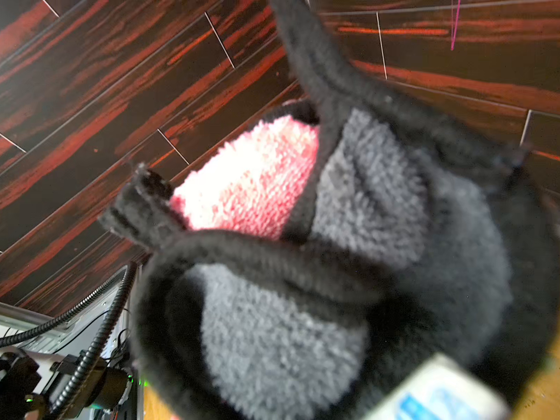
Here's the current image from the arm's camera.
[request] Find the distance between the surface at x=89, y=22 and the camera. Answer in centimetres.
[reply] 40.6 centimetres
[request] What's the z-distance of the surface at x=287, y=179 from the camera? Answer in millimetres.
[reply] 62 millimetres
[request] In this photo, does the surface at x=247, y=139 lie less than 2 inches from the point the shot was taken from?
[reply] no
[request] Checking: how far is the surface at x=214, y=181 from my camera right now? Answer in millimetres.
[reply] 64 millimetres
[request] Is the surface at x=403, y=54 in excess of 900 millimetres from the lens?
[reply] no
